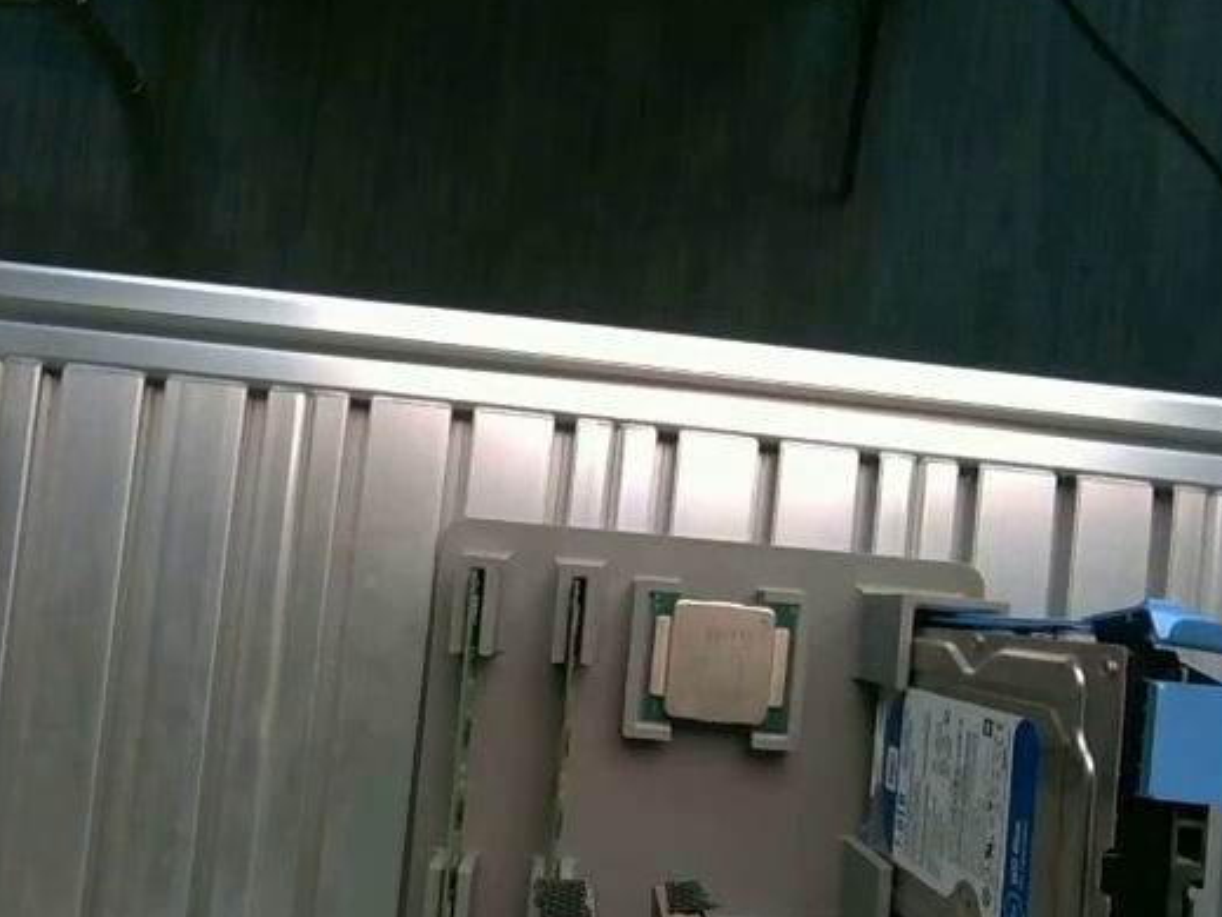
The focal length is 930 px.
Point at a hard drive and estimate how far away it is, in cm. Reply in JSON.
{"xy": [995, 772], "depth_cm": 25.3}
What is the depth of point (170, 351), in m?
0.354
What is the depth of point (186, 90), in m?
1.219
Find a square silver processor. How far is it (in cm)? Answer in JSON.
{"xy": [717, 678], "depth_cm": 33.5}
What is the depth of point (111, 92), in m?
1.214
